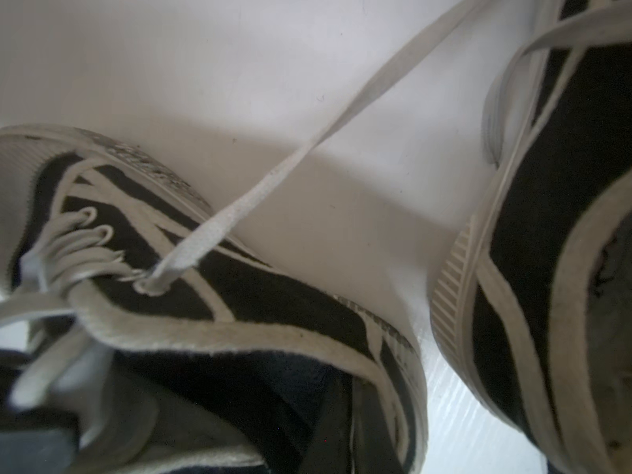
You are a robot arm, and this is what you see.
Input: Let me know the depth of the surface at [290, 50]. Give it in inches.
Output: About 5.4 in.
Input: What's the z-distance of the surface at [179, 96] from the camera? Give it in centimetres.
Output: Roughly 15.4 cm.
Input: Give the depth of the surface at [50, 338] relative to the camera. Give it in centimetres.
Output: It's 7.4 cm away.
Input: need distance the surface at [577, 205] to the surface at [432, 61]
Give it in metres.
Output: Estimated: 0.097 m.
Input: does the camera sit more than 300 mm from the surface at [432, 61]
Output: no
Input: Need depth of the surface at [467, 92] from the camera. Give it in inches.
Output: It's about 4.8 in away.
